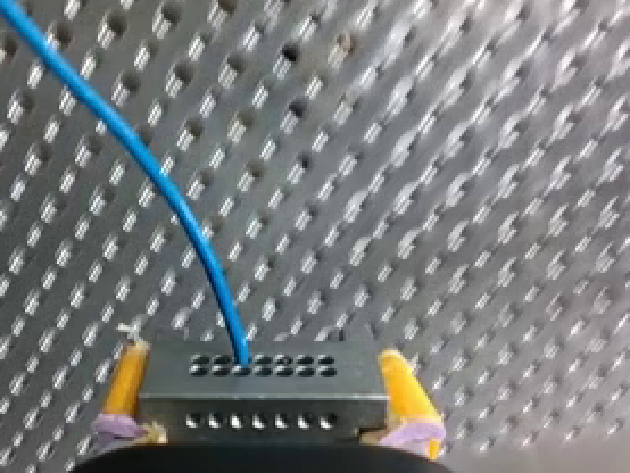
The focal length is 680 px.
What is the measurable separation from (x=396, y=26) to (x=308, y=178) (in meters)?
0.063

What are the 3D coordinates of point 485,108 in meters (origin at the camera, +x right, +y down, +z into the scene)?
(0.062, -0.047, 0.262)

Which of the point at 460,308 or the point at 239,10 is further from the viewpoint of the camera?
the point at 460,308

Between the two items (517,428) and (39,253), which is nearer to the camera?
(39,253)

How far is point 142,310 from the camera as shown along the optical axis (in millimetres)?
287

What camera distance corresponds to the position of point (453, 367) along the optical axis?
0.310m

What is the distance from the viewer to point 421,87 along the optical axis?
0.843 feet

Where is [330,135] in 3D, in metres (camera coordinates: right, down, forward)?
(0.006, -0.038, 0.262)

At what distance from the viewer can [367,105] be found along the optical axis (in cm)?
25.8

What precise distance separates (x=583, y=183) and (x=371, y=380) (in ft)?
0.626

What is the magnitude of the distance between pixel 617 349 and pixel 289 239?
153 mm

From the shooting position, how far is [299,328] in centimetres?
29.9

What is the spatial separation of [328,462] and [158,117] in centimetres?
19.9

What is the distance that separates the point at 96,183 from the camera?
0.262m

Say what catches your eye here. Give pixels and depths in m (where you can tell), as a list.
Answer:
- blue cable (146, 158)
- connector (260, 376): 0.117 m

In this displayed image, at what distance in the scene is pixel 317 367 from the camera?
121 millimetres

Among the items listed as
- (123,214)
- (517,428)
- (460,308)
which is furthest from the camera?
(517,428)

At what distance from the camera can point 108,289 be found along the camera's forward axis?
282 mm
